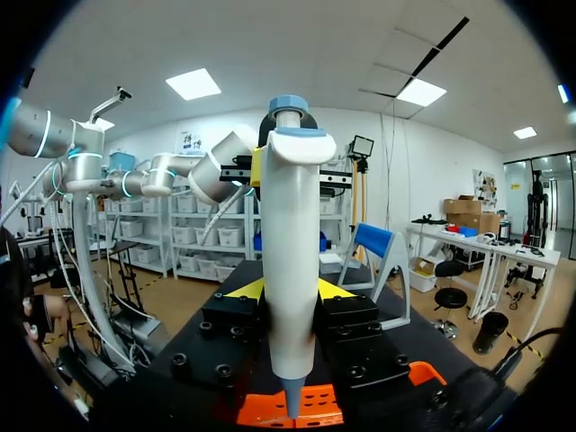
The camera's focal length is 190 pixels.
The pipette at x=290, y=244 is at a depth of 87 mm.
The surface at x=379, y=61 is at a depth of 1423 mm.
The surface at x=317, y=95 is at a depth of 2346 mm.
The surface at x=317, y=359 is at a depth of 314 mm.
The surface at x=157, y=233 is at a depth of 2705 mm.
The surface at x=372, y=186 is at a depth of 2702 mm.
